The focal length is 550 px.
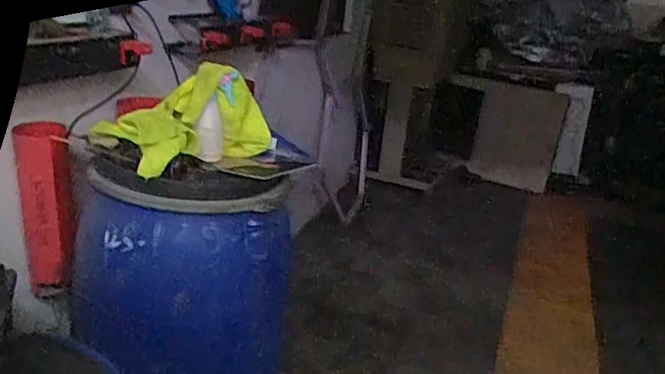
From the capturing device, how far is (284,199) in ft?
4.202

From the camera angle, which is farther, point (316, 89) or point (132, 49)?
point (316, 89)

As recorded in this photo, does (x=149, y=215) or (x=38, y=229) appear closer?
(x=149, y=215)

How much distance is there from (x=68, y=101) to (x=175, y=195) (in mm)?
504

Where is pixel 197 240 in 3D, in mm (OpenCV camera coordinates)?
(-269, 106, 1098)

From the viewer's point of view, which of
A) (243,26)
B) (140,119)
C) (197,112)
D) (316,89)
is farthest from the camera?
(316,89)

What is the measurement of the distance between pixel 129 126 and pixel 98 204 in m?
0.181

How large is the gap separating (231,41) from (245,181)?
0.977 m

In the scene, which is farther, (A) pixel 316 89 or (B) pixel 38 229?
(A) pixel 316 89

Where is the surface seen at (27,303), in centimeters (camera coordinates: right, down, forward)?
(-72.2, 27.5, 130.3)

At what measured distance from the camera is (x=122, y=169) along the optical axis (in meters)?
1.060

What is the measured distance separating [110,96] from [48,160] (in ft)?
0.887

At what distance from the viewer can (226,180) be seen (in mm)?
1138

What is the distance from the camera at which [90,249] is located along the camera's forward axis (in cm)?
111.6

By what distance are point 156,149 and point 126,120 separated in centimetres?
7.5

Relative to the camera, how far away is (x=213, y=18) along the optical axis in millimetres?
1884

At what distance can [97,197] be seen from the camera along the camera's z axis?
3.567 feet

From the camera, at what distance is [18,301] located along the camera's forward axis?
129.8 cm

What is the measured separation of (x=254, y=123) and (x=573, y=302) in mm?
1409

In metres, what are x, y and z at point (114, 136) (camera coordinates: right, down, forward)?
(-0.416, -0.097, 1.048)

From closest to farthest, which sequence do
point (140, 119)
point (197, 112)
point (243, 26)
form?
point (140, 119) < point (197, 112) < point (243, 26)

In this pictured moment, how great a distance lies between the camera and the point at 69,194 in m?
1.208

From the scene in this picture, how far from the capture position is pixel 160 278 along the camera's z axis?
1.103 m
